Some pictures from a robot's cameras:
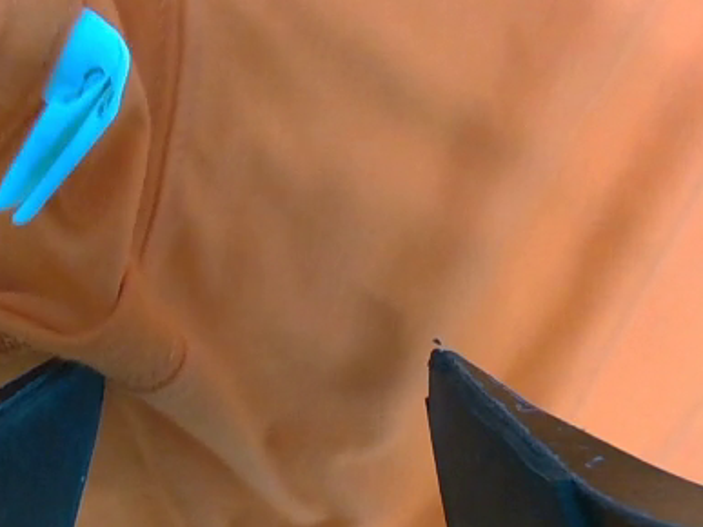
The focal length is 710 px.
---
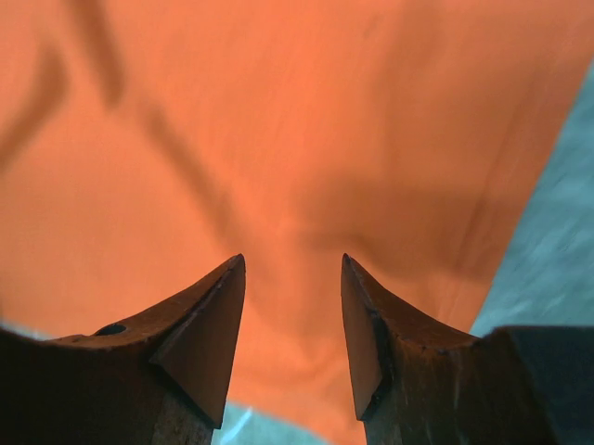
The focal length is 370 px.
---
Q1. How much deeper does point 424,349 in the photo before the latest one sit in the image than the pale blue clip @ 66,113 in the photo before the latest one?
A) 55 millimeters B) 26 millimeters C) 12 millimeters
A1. A

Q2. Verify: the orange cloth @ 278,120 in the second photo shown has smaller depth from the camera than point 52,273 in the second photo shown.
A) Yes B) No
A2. A

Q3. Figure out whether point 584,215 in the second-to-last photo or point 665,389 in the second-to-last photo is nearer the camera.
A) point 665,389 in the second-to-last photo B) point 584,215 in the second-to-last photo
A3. B

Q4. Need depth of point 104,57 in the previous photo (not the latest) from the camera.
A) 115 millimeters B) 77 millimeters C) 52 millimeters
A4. A

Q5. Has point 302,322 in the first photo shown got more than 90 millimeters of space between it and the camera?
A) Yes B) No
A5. A

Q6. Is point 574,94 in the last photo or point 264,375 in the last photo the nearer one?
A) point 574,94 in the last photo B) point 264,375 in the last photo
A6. A

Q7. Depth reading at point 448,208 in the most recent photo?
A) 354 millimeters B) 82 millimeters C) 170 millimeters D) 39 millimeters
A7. C

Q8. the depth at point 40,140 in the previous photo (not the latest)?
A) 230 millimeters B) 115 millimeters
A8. B

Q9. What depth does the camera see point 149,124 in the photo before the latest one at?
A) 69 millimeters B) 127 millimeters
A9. B

